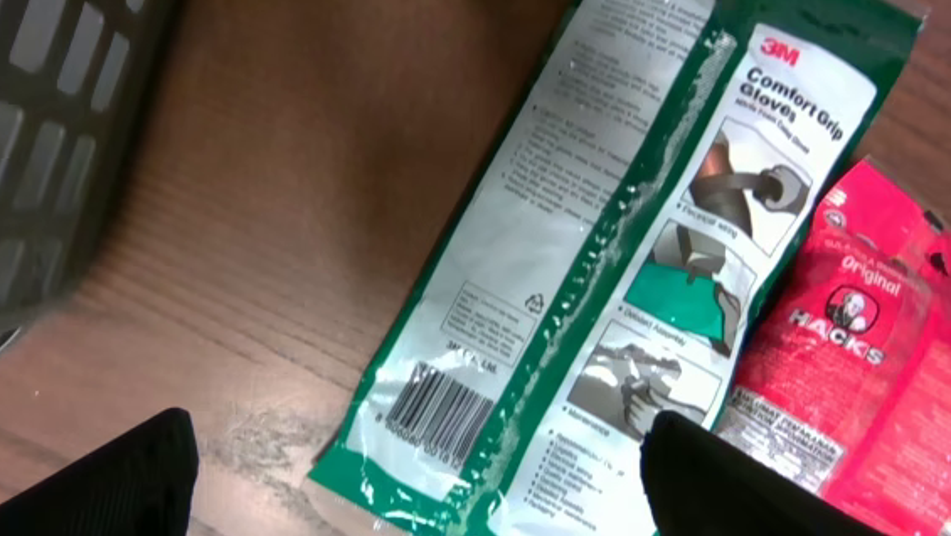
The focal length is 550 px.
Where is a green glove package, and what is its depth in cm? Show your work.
Position in the image: (724, 61)
Edges: (480, 174), (749, 322)
Size in the image = √((749 − 480)² + (322 − 174)²) = 307 px
True size ≈ 12.6 cm
Depth = focal length × true size ÷ size in the image = 550 × 12.6 ÷ 307 = 22.6 cm
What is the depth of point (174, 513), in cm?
9.1
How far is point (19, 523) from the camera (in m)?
0.059
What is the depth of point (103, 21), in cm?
16.9
